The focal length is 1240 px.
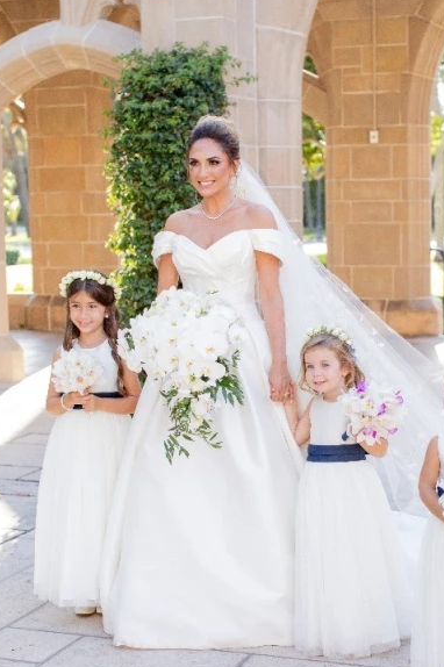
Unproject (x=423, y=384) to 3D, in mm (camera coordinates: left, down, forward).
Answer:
(-982, 246, 5990)

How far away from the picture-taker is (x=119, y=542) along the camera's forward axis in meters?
4.54

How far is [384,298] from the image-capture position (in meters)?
13.2

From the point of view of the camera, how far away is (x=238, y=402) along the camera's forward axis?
444 cm

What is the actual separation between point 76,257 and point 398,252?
11.6 ft

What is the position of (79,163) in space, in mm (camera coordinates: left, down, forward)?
(1540, -1842, 13499)

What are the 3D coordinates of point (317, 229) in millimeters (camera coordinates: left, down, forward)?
(-3430, -3718, 44263)

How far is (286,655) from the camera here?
4.25 metres

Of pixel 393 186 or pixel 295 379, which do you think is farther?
pixel 393 186

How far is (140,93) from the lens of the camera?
311 inches

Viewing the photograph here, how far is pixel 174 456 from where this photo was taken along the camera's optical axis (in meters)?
4.46

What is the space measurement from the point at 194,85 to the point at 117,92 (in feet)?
1.87

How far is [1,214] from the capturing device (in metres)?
10.0

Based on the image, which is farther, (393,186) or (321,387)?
(393,186)

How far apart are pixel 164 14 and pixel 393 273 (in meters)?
5.63

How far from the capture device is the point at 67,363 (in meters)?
4.61

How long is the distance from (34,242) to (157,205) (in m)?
6.34

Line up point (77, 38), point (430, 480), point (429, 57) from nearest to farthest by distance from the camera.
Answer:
point (430, 480), point (77, 38), point (429, 57)

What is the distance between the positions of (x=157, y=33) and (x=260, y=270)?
403 centimetres

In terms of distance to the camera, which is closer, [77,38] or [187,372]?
[187,372]

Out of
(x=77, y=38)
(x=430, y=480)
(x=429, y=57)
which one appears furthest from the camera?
(x=429, y=57)

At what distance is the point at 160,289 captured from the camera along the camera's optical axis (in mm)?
4676

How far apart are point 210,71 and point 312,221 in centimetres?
4139
